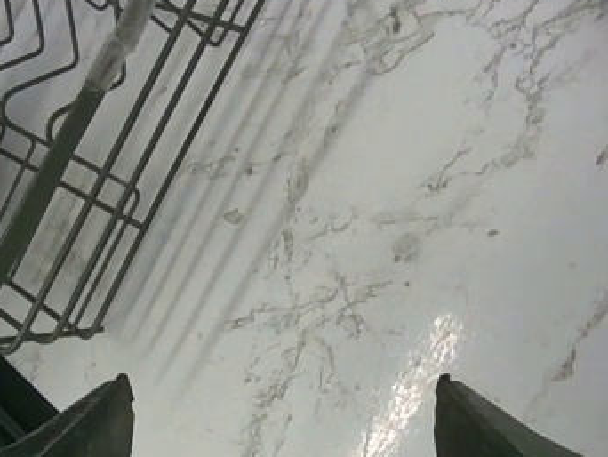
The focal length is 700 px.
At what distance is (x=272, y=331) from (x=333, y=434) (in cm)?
5.7

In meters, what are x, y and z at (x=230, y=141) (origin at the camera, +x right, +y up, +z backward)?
(-0.038, 0.044, -0.365)

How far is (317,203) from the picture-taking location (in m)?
0.333

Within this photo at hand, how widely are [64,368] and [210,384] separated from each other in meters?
0.096

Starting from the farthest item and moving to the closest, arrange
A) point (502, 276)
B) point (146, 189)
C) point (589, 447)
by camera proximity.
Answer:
point (146, 189) > point (502, 276) > point (589, 447)

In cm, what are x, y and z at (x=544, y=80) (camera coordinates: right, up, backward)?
(10.2, 6.2, -30.3)

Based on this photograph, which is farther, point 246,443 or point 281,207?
point 281,207

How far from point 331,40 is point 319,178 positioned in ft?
0.238

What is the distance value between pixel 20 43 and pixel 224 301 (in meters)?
0.245

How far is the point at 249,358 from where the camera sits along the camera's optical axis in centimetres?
32.5

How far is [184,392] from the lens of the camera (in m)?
0.335

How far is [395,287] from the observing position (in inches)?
11.98

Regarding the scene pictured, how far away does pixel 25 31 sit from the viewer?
18.17 inches

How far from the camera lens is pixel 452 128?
315 millimetres

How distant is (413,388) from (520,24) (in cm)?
16.6

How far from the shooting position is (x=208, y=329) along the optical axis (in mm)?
339

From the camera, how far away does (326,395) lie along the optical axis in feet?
0.996

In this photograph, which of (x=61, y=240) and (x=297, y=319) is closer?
(x=297, y=319)

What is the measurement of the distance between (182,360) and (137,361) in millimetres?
27

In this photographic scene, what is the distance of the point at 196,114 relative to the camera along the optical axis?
38.0 cm

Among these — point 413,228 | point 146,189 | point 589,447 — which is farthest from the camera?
point 146,189

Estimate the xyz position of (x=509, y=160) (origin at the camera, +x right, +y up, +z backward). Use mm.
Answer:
(87, 28, -299)
